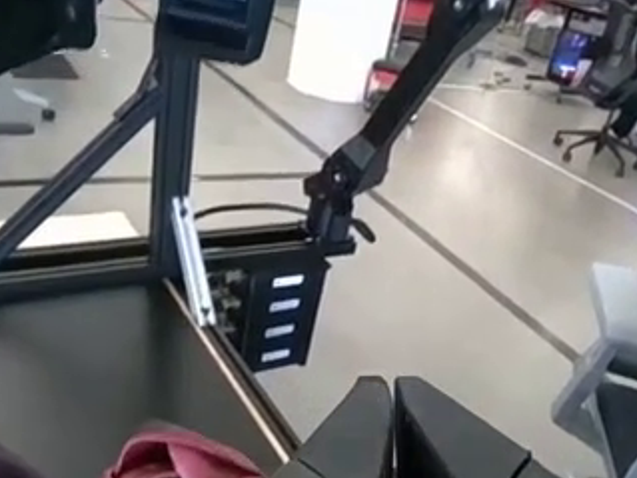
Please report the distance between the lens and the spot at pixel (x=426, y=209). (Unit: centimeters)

about 342.6 centimeters

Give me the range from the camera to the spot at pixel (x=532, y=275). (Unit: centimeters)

about 297.2 centimeters

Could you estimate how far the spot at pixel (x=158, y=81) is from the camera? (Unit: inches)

about 27.1 inches

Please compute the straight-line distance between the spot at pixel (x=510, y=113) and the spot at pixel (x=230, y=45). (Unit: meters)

about 5.251 meters

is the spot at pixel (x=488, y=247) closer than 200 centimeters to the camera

no

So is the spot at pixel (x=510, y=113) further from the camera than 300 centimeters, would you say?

yes

